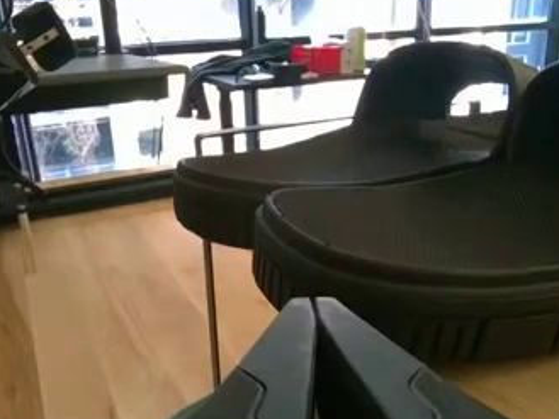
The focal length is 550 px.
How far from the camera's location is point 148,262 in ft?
1.856

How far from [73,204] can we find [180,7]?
2.992 metres

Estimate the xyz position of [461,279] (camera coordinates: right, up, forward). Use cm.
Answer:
(4.7, -1.8, 14.3)

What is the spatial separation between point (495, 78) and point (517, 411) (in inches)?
7.40

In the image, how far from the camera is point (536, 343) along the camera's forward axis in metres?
0.151

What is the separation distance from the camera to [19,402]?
359mm

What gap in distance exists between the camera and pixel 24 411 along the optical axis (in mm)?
352

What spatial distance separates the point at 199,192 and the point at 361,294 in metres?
0.111

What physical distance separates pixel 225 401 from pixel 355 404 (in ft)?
0.062

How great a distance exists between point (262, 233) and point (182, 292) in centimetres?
35.9

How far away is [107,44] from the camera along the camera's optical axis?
4.924ft

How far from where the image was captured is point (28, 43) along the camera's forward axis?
21.16 inches

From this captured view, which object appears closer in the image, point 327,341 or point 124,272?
point 327,341

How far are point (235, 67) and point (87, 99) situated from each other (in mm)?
2386

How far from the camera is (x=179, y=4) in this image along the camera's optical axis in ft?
11.245

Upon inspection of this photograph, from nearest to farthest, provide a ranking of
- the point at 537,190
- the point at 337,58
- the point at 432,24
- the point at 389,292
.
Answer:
the point at 389,292 → the point at 537,190 → the point at 337,58 → the point at 432,24

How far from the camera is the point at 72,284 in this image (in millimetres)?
519

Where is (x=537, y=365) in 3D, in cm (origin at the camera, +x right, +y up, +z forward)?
(7.2, -4.4, 15.4)

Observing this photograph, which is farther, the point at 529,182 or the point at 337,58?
the point at 337,58

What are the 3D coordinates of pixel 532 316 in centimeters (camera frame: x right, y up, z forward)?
(6.8, -2.9, 14.7)

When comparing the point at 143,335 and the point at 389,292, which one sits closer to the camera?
the point at 389,292

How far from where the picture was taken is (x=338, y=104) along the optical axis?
3.811 metres

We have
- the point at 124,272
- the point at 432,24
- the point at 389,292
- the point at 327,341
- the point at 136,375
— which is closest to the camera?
the point at 327,341
